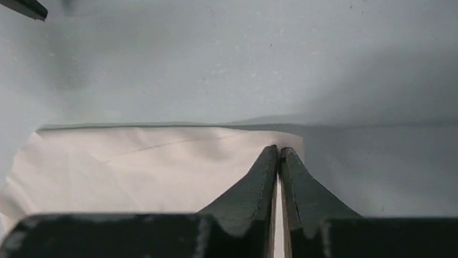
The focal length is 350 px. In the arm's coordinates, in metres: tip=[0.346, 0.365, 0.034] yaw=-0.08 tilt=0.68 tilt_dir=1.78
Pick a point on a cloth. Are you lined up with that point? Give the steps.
Cloth: pixel (111, 169)
Spot straight below the gripper: (286, 133)
Gap right in the picture: about -0.105 m
Gap up in the picture: about -0.030 m
Picture right, in the arm's axes = (cos(yaw), sin(yaw)) = (cos(-0.08), sin(-0.08)) = (0.997, -0.080)
Picture up, in the arm's axes = (-sin(yaw), cos(yaw)) = (0.080, 0.997)
Move = gap right * picture right + gap up * picture up = -0.105 * (0.997, -0.080) + (-0.030) * (0.080, 0.997) = (-0.107, -0.022) m
Target = tip + move = (0.346, 0.365) + (-0.107, -0.022) = (0.239, 0.343) m
Distance to move = sqrt((-0.107)^2 + (-0.022)^2) = 0.109 m
Lined up (within 0.02 m)? 0.109 >= 0.02, so no
